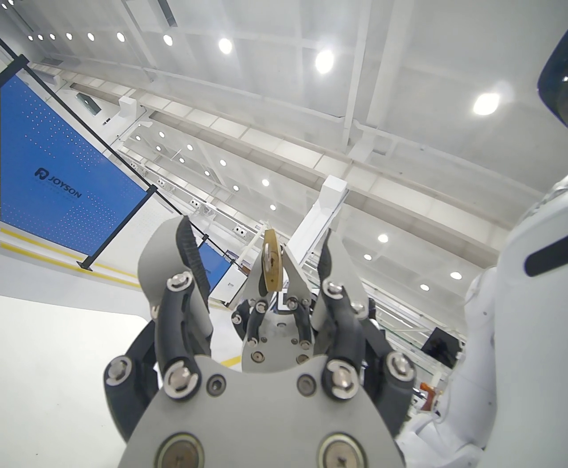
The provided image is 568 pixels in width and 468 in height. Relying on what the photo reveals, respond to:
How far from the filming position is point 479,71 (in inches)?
97.30

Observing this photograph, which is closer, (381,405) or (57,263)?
(381,405)

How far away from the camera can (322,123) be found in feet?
15.722

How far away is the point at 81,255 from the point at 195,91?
6.139 m

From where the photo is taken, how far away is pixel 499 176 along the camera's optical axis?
329.2cm

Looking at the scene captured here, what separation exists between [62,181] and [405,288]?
790.4 centimetres

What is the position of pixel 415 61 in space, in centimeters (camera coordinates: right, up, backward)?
(210.1, 251.0, -282.9)

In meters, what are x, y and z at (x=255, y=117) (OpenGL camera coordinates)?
(-0.375, 3.352, -5.879)

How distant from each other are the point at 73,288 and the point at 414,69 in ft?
15.932

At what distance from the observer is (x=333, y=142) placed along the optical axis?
5.028m

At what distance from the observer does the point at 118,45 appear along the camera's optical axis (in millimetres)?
5653

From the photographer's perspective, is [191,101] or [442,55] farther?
[191,101]

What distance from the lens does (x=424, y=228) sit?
15.102 feet

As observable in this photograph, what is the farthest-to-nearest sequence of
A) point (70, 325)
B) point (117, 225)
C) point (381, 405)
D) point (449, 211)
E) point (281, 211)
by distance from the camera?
point (281, 211) > point (449, 211) > point (117, 225) > point (70, 325) > point (381, 405)

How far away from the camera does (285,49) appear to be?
12.366ft

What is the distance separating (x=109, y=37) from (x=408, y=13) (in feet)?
25.129

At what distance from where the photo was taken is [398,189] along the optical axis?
14.676 ft

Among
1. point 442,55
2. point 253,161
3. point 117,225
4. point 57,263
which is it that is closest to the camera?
point 57,263

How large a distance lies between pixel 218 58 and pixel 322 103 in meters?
2.695

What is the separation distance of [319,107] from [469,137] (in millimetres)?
2782

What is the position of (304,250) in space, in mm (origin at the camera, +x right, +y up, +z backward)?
(797, -303, -4798)

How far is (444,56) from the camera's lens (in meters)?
2.578

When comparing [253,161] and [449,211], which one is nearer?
[449,211]
